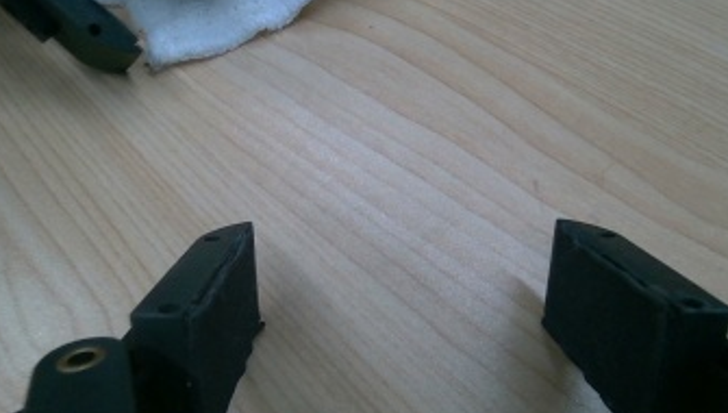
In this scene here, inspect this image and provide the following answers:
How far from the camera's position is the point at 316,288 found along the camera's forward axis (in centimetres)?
11.0

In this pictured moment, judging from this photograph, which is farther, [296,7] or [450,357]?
[296,7]

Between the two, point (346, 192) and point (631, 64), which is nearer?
point (346, 192)

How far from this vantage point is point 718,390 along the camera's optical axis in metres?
0.06

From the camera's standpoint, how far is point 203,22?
0.15 m

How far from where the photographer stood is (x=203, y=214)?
12.0 centimetres

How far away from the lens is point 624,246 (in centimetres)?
7.7

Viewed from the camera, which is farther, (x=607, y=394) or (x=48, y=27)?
(x=48, y=27)

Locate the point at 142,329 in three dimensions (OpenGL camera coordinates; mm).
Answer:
(-29, -16, -61)

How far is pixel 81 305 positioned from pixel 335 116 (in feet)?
0.27

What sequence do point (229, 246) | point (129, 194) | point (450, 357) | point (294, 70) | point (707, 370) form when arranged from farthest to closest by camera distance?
1. point (294, 70)
2. point (129, 194)
3. point (450, 357)
4. point (229, 246)
5. point (707, 370)

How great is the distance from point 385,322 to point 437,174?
4.3 centimetres

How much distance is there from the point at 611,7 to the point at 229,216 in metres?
0.14

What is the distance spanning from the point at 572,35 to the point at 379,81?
0.220ft

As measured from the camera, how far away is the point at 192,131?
0.14 meters

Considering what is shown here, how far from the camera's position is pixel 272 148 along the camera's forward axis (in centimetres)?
13.1

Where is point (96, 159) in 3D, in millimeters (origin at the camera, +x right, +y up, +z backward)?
(-73, 13, -129)

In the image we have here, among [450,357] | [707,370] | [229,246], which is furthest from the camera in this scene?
[450,357]

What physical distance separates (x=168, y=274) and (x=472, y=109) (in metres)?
0.10

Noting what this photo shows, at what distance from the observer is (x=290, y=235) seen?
0.383 feet

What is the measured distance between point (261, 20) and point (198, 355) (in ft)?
0.41

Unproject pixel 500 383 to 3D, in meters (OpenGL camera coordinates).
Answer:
(0.029, -0.037, -0.098)

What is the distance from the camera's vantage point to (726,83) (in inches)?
5.66
